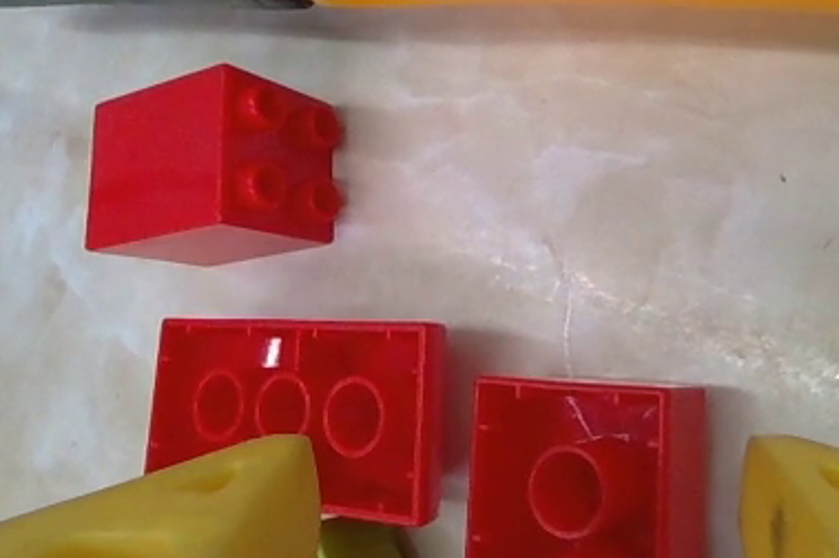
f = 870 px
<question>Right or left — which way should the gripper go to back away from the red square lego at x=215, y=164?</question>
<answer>Right.</answer>
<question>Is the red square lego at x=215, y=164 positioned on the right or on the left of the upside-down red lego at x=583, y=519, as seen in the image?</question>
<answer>Left.</answer>
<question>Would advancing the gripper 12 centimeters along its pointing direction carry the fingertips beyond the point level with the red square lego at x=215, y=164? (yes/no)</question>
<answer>Yes.</answer>
